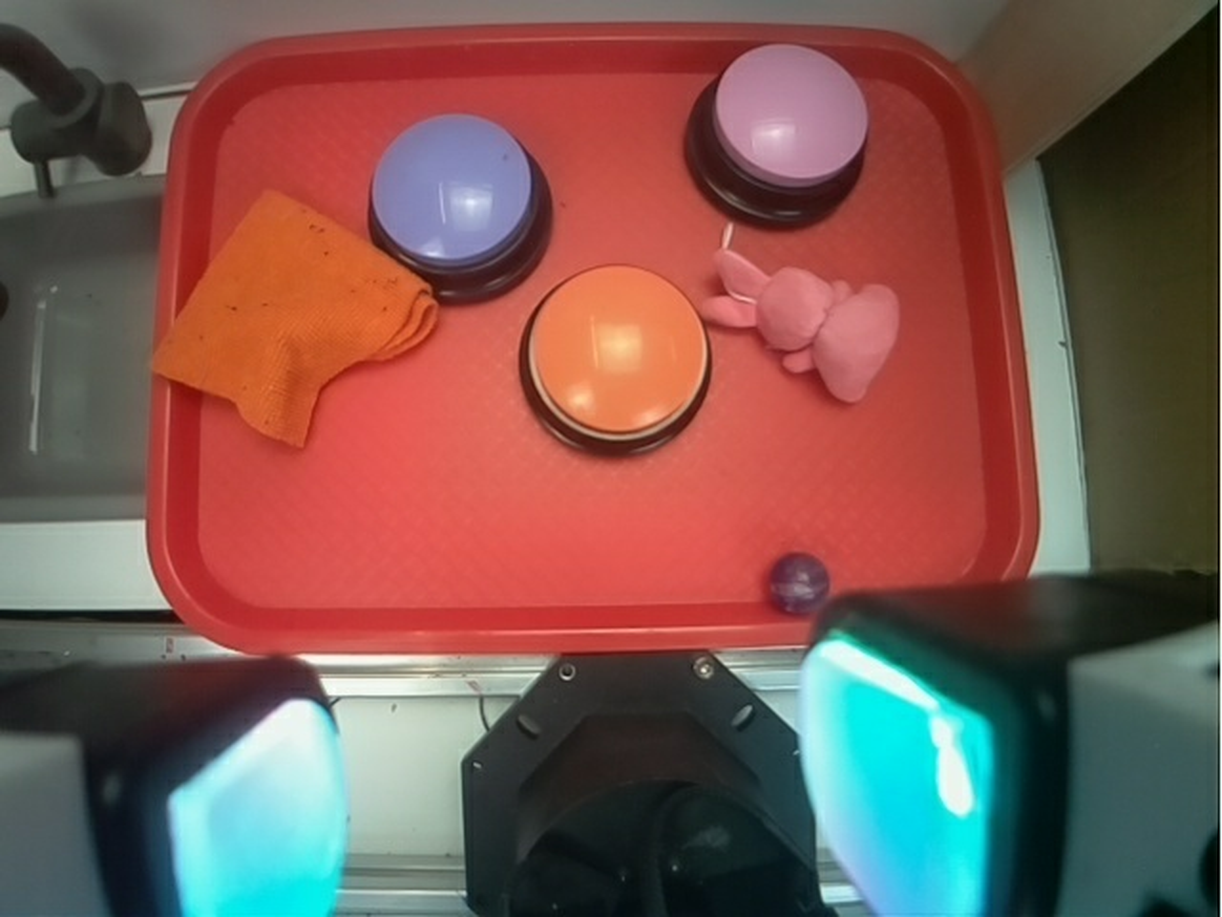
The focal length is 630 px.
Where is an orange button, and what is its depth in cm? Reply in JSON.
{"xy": [615, 352], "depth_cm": 26.3}
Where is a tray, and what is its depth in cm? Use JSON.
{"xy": [478, 553], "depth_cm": 29.1}
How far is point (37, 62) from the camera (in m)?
0.237
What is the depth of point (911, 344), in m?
0.304
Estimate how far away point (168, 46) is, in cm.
29.4
